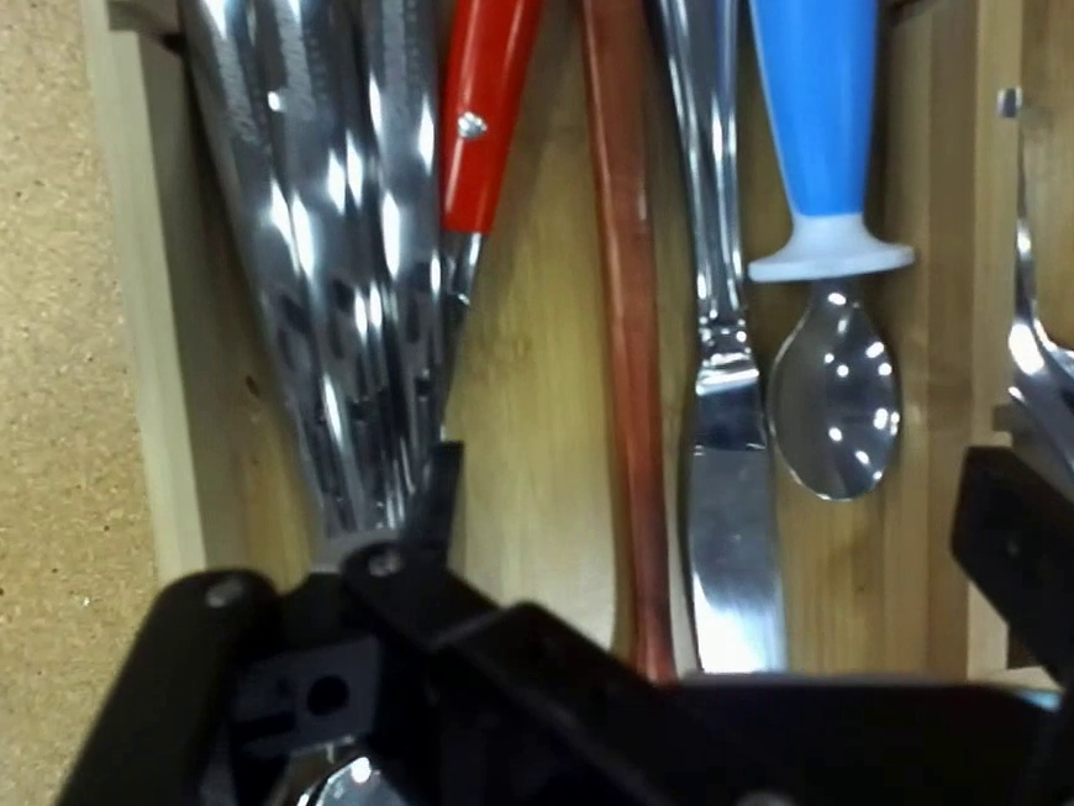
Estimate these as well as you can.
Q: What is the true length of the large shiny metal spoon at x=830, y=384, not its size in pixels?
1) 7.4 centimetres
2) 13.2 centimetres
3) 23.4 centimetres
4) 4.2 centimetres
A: 4
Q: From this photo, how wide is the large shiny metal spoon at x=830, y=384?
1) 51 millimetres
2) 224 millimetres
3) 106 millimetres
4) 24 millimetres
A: 4
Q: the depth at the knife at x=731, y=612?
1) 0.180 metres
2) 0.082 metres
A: 1
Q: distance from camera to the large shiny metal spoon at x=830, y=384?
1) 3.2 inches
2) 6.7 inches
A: 2
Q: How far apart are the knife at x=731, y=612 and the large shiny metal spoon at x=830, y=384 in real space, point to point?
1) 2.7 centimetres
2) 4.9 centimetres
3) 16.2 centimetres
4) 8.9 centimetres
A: 2
